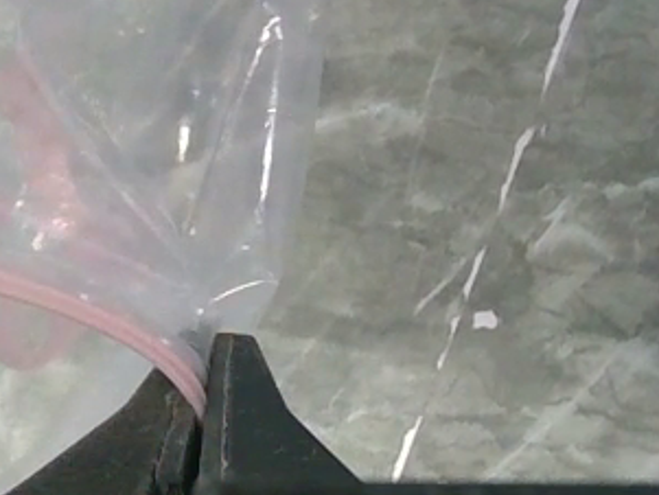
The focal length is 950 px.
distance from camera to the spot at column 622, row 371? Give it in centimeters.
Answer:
29.6 cm
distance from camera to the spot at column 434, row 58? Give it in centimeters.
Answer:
32.3 cm
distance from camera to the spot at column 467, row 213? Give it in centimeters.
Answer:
31.5 cm
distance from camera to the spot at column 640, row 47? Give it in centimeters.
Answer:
30.4 cm
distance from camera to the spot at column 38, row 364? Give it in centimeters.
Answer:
35.8 cm
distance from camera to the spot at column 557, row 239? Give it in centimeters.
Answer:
30.5 cm
